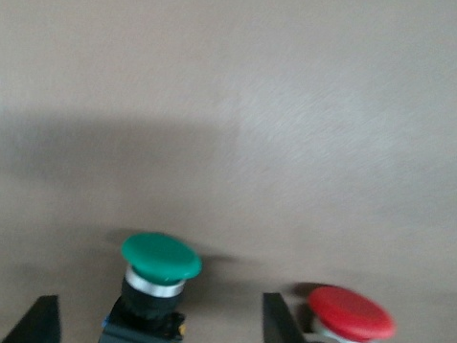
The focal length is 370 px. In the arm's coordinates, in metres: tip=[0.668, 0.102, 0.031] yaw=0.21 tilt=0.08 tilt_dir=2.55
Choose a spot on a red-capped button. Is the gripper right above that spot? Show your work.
Red-capped button: pixel (351, 313)
Spot straight below the gripper: (162, 296)
Error right in the picture ≈ 0.089 m
Error up in the picture ≈ -0.011 m
Picture right, in the arm's axes = (cos(yaw), sin(yaw)) = (cos(0.21), sin(0.21)) = (0.978, 0.208)
Picture up, in the arm's axes = (-sin(yaw), cos(yaw)) = (-0.208, 0.978)
Move = error right · picture right + error up · picture up = 0.089 · (0.978, 0.208) + (-0.011) · (-0.208, 0.978) = (0.089, 0.008) m
Target = tip + move = (0.668, 0.102) + (0.089, 0.008) = (0.757, 0.110) m
Distance to move = √(0.089² + 0.008²) = 0.089 m
Lined up (within 0.02 m)? 0.089 ≥ 0.02, so no
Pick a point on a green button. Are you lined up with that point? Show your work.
Green button: pixel (155, 292)
Spot straight below the gripper: (162, 296)
Error right in the picture ≈ -0.003 m
Error up in the picture ≈ 0.002 m
Picture right, in the arm's axes = (cos(yaw), sin(yaw)) = (cos(0.21), sin(0.21)) = (0.978, 0.208)
Picture up, in the arm's axes = (-sin(yaw), cos(yaw)) = (-0.208, 0.978)
Move = error right · picture right + error up · picture up = -0.003 · (0.978, 0.208) + 0.002 · (-0.208, 0.978) = (-0.003, 0.001) m
Target = tip + move = (0.668, 0.102) + (-0.003, 0.001) = (0.665, 0.103) m
Distance to move = √((-0.003)² + 0.001²) = 0.003 m
Lined up (within 0.02 m)? 0.003 < 0.02, so yes
